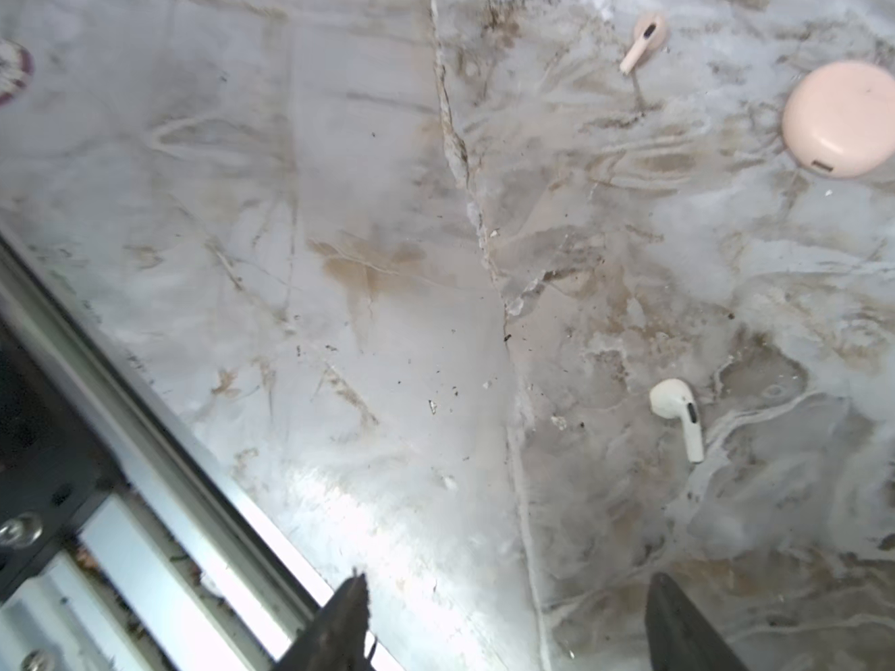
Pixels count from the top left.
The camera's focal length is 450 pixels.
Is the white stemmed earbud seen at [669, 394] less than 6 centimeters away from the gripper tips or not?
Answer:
no
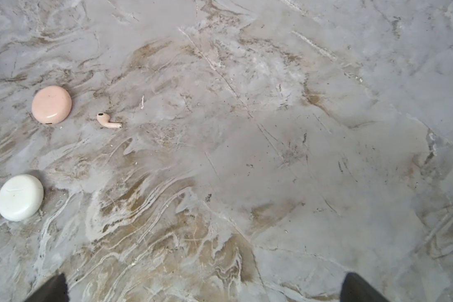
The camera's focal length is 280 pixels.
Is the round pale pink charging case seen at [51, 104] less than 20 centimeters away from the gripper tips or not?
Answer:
no
